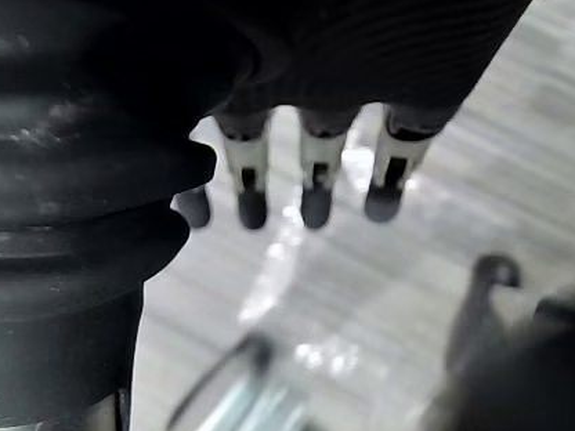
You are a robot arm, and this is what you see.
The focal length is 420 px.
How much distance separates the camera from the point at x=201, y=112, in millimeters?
Roughly 65 millimeters from the viewpoint.

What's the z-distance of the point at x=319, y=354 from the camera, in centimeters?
About 60.0 centimeters.

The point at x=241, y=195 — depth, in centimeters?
That's 16.3 centimeters.

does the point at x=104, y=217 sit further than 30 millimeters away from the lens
yes

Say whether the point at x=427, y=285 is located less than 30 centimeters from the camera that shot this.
no

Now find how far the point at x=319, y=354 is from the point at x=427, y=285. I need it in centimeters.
It's about 18.8 centimeters.

